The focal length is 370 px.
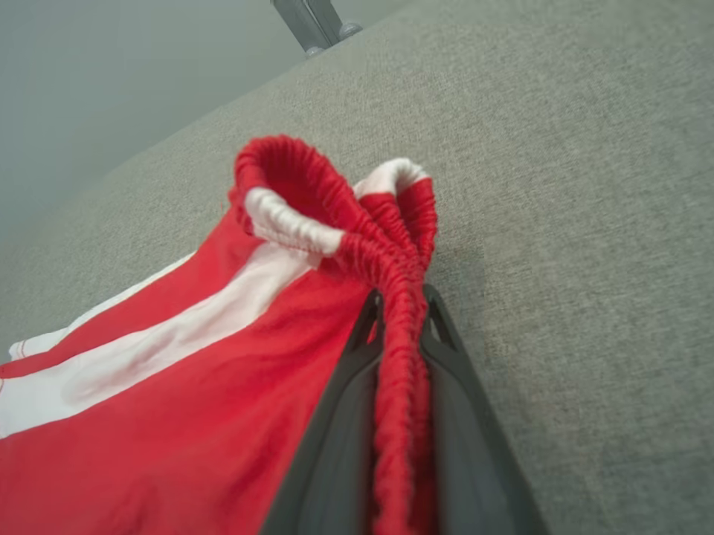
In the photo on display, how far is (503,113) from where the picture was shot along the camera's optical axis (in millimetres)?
156

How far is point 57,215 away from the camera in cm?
35.7

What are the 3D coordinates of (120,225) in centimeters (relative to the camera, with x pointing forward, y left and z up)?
(27.3, 16.8, 3.0)

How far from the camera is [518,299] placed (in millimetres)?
121

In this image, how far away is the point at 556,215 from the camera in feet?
0.415

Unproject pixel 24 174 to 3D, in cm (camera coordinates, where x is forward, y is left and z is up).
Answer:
(64.9, 56.8, 15.8)

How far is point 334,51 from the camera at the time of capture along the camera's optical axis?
0.258 m

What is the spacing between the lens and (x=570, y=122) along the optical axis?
5.48 inches

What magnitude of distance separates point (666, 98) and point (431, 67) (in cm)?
11.1

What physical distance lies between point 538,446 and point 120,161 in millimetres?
748

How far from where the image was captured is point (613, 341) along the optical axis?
10.3 centimetres

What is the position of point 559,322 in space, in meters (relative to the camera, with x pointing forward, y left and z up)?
(0.112, -0.066, -0.018)

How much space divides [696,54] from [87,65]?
0.660 metres

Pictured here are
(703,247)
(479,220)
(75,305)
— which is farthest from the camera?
(75,305)

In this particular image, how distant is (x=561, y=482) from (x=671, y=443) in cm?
3.1

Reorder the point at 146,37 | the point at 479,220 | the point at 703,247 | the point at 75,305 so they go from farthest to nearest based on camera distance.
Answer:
the point at 146,37 > the point at 75,305 > the point at 479,220 > the point at 703,247

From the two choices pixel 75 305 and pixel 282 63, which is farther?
pixel 282 63

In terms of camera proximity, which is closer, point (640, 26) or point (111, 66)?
point (640, 26)

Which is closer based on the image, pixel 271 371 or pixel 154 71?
pixel 271 371

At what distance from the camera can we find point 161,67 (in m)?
0.524

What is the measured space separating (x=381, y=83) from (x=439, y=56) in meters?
0.035

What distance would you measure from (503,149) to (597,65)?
0.056 m

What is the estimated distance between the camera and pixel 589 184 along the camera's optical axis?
126 millimetres
